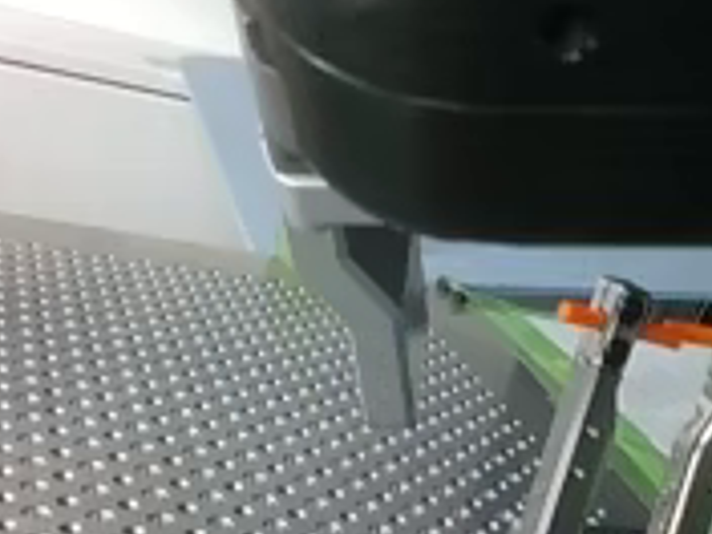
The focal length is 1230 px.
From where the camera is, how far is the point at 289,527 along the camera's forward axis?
454mm

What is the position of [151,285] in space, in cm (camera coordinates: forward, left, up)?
(71.3, 11.2, -1.1)

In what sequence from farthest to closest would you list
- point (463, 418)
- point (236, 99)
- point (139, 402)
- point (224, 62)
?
1. point (224, 62)
2. point (236, 99)
3. point (463, 418)
4. point (139, 402)

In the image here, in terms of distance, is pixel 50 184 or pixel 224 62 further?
pixel 224 62

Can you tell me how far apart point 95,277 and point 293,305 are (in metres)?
0.111

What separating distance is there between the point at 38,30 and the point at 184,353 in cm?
71.5

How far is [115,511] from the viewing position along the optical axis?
17.30 inches

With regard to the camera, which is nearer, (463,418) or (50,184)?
(463,418)

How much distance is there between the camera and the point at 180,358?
609mm

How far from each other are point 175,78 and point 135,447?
768mm

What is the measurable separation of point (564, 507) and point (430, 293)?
0.656m

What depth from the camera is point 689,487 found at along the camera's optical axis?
7.62 inches

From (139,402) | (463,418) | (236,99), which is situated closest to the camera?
(139,402)

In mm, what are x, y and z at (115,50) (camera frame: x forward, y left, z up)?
(1241, 226, 206)

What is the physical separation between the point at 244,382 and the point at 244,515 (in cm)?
14.2

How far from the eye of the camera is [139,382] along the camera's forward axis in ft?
1.857

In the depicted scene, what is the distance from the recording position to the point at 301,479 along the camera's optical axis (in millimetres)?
500

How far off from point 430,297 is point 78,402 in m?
0.347

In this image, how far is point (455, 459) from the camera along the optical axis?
55.5 cm

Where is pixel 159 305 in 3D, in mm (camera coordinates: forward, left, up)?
(679, 103, -21)

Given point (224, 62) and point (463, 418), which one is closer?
point (463, 418)

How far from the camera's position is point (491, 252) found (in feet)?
3.086

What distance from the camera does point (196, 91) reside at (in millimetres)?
1183
